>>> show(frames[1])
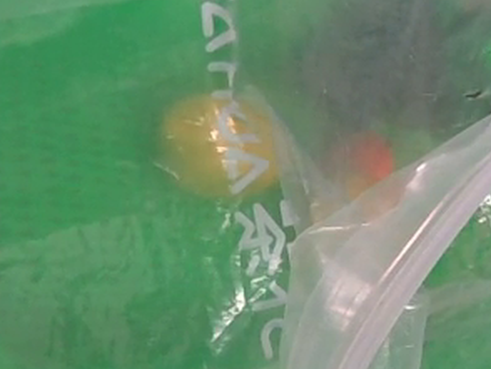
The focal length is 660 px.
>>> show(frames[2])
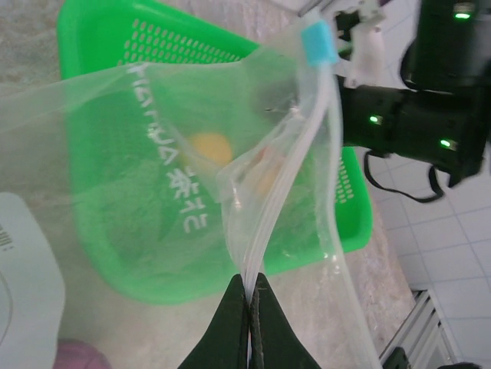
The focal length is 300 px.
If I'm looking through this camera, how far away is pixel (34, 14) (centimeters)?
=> 30.2 centimetres.
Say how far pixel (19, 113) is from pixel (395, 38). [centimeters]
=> 70.8 centimetres.
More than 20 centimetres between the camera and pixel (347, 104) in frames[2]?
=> Yes.
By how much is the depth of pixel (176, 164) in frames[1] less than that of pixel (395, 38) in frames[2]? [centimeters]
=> 35.7 centimetres.
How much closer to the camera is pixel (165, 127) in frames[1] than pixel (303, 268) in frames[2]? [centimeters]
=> 13.9 centimetres.
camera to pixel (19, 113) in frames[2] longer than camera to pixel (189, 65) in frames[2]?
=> No.
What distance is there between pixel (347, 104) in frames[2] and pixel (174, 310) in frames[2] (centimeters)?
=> 25.6 centimetres.
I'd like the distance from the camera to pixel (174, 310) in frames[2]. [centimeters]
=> 29.7 centimetres.
